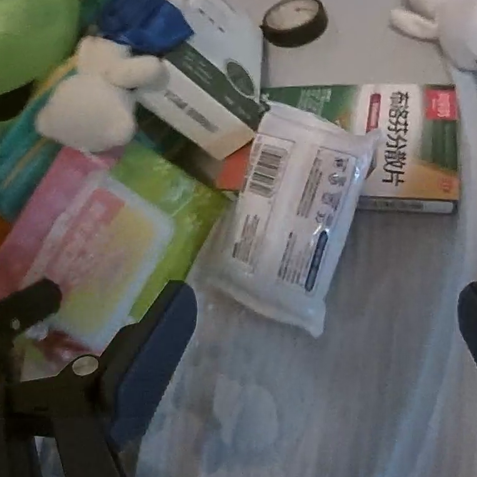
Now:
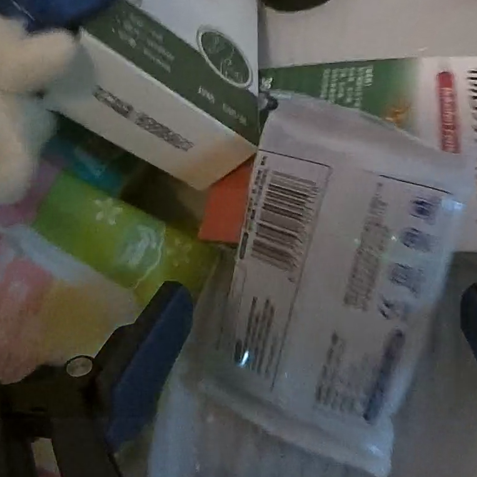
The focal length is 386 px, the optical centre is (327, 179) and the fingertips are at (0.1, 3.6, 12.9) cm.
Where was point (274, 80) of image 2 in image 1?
[269, 95]
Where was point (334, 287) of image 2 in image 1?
[292, 206]
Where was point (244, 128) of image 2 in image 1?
[249, 121]
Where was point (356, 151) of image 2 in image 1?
[310, 134]
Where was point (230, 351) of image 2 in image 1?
[230, 250]
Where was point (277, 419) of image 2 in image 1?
[253, 300]
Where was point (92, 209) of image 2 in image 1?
[152, 164]
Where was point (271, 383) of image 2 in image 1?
[253, 267]
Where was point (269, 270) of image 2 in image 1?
[258, 198]
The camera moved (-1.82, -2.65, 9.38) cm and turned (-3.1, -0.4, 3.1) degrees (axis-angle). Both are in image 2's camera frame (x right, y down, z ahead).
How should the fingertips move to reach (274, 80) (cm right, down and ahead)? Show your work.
In image 1: (269, 95)
Lens distortion: small
With the camera's turn undone = (269, 95) rotated by (3.1, 0.4, -3.1) degrees = (266, 76)
Shift in x = 266 − 274 = -8 px, too small to triangulate
Estimated depth ≈ 17.0 cm
Right of the camera ≈ -2.4 cm
Down from the camera ≈ -4.5 cm
From the fingertips = (right, down, depth) − fingertips = (-2.4, -4.5, 17.0) − (0.1, 3.6, 12.9) = (-2.5, -8.1, 4.1) cm
Would closing now pinch that exact spot? no
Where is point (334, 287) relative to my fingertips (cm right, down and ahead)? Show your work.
In image 1: (292, 206)
Lens distortion: small
With the camera's turn undone = (292, 206) rotated by (3.1, 0.4, -3.1) degrees = (296, 187)
Shift in y = 187 − 287 = -100 px
Pixels from centre = 187 − 179 = 8 px
Depth = (focal length × move down − pixels from centre × move ahead) / shift = (386 × (-2.65) − 8 × 9.38) / (-100) = (-1022.9 − 75.04) / (-100) = -1097.94 / (-100) = 11.0 cm
Right of the camera = (x − centre x) × depth / focal length = (334 − 327) × 11.0 / 386 = 0.2 cm
Down from the camera = (y − centre y) × depth / focal length = (287 − 179) × 11.0 / 386 = 3.1 cm
From the fingertips = (right, down, depth) − fingertips = (0.2, 3.1, 11.0) − (0.1, 3.6, 12.9) = (0.1, -0.5, -1.9) cm
Would closing now pinch that exact spot? yes
